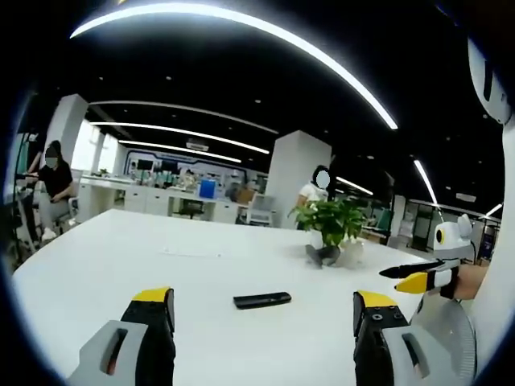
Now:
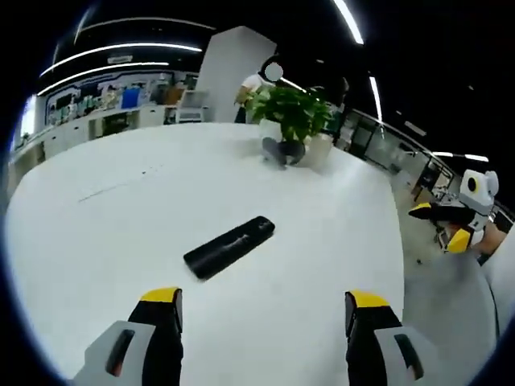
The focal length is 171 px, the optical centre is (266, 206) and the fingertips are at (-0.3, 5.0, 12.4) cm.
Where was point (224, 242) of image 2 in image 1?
[258, 298]
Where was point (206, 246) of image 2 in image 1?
[247, 297]
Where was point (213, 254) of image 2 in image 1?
[250, 301]
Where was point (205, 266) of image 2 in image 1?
[243, 305]
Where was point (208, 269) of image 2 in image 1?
[244, 306]
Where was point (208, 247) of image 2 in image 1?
[248, 297]
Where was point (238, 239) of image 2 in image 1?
[266, 299]
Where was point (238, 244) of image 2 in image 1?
[265, 301]
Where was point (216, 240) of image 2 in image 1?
[254, 296]
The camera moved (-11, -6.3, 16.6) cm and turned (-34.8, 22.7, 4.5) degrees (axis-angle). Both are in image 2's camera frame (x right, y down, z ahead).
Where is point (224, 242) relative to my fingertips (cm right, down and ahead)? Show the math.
In image 1: (258, 298)
Lens distortion: too large to triangulate
Estimated depth ~ 22.1 cm
Right of the camera ~ -5.6 cm
Down from the camera ~ 4.8 cm
From the fingertips = (right, down, depth) - fingertips = (-5.6, 4.8, 22.1) - (-0.3, 5.0, 12.4) = (-5.3, -0.2, 9.7) cm
Would closing now pinch that exact spot? no
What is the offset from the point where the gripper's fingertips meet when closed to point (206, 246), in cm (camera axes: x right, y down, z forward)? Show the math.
In image 1: (247, 297)
Lens distortion: too large to triangulate
Estimated depth ~ 20.8 cm
Right of the camera ~ -7.8 cm
Down from the camera ~ 5.2 cm
From the fingertips = (right, down, depth) - fingertips = (-7.8, 5.2, 20.8) - (-0.3, 5.0, 12.4) = (-7.5, 0.2, 8.4) cm
Would closing now pinch that exact spot? no
